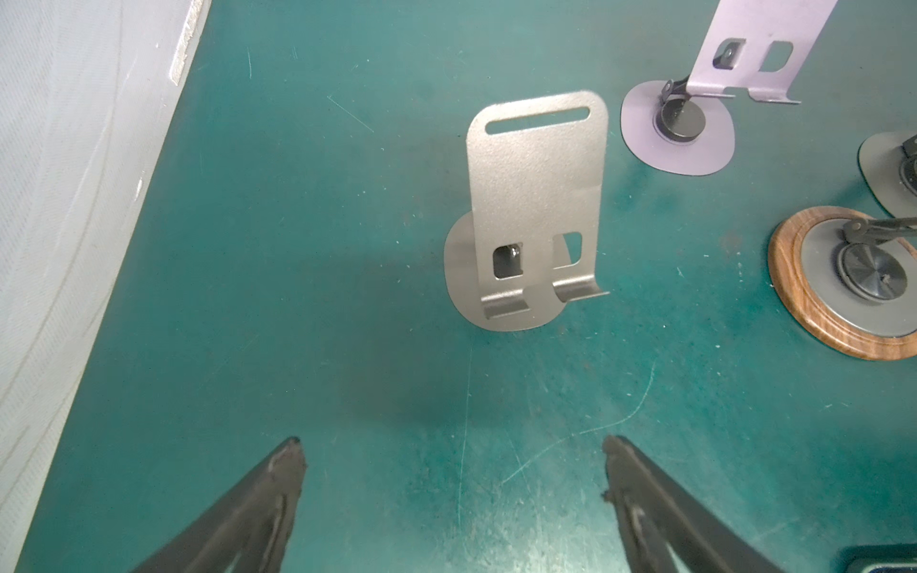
How far must the end effector travel sideways and vertically to aim directly at the lilac stand at (753, 54) in cm? Roughly is fine. Tell me briefly. -> 17 cm to the right and 11 cm up.
How far is it, along the gripper's heading, from the fingertips to the lilac stand at (753, 54) in cm? Roughly is fine. Tell me briefly. -> Around 15 cm forward.
The wood-ringed stand at (794, 297) closer than 19 cm to the fingertips? Return a boolean. -> False
